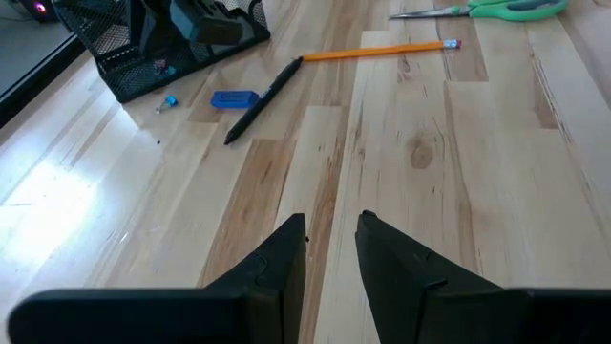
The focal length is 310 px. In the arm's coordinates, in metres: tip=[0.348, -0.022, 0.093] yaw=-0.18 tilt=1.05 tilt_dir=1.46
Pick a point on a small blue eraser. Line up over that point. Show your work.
Small blue eraser: at (227, 99)
Spot straight below the gripper: (347, 313)
Offset right in the image ~ -0.106 m
Offset up in the image ~ 0.212 m
Image right, in the arm's axes = (cos(yaw), sin(yaw)) = (cos(-0.18), sin(-0.18)) = (0.984, -0.179)
Image up, in the arm's axes = (-sin(yaw), cos(yaw)) = (0.179, 0.984)
Move = offset right * image right + offset up * image up = -0.106 * (0.984, -0.179) + 0.212 * (0.179, 0.984) = (-0.066, 0.228) m
New position = tip + move = (0.348, -0.022) + (-0.066, 0.228) = (0.282, 0.206) m
Distance to move = sqrt((-0.066)**2 + 0.228**2) = 0.237 m
Lined up to begin with (within 0.02 m)? 0.237 >= 0.02, so no
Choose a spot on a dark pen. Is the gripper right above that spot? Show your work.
Dark pen: at (287, 73)
Spot straight below the gripper: (347, 313)
Offset right in the image ~ -0.043 m
Offset up in the image ~ 0.246 m
Image right, in the arm's axes = (cos(yaw), sin(yaw)) = (cos(-0.18), sin(-0.18)) = (0.984, -0.179)
Image up, in the arm's axes = (-sin(yaw), cos(yaw)) = (0.179, 0.984)
Move = offset right * image right + offset up * image up = -0.043 * (0.984, -0.179) + 0.246 * (0.179, 0.984) = (0.002, 0.250) m
New position = tip + move = (0.348, -0.022) + (0.002, 0.250) = (0.350, 0.228) m
Distance to move = sqrt(0.002**2 + 0.250**2) = 0.250 m
Lined up (within 0.02 m)? 0.250 >= 0.02, so no
